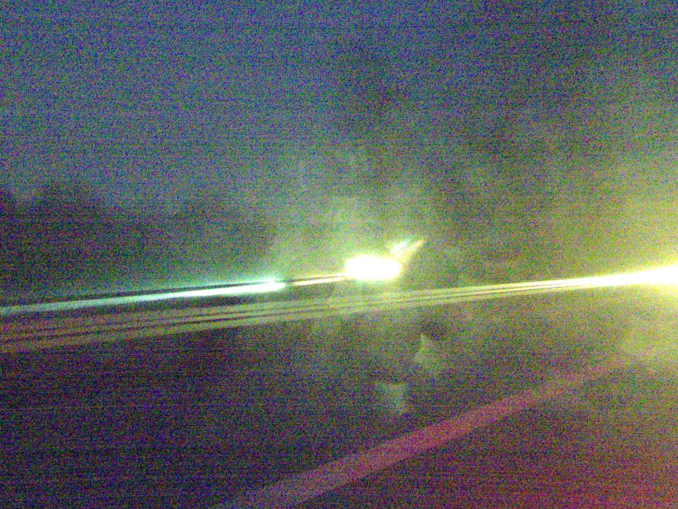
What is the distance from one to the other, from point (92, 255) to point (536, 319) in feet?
185

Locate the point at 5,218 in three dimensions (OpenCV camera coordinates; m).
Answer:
(-33.81, -3.46, 50.49)

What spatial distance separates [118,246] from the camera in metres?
54.8

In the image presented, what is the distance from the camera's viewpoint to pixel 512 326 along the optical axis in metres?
10.4

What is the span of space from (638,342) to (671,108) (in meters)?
55.4

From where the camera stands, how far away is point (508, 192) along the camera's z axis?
47204 mm

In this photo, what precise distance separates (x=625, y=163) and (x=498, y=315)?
158 feet

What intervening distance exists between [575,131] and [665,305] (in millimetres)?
51152

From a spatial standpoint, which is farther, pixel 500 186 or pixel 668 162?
pixel 668 162

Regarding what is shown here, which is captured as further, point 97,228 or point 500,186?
point 97,228

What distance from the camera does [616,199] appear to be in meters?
54.5

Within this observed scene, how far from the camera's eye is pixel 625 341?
30.0 ft

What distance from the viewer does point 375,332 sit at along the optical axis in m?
9.25

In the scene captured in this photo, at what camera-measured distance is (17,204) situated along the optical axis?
53.3 meters

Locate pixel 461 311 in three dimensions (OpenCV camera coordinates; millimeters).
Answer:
(2814, 1269, 12762)

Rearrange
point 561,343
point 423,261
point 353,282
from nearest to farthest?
point 561,343 → point 353,282 → point 423,261

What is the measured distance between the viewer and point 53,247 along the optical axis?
50364mm

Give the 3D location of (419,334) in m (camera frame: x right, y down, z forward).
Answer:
(1.36, 1.34, 9.46)

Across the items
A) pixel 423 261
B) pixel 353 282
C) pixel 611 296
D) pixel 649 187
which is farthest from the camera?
pixel 649 187

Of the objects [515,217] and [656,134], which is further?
[656,134]

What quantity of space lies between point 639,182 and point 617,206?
489cm

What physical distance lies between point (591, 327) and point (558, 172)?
40.3 m

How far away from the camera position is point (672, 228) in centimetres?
4790
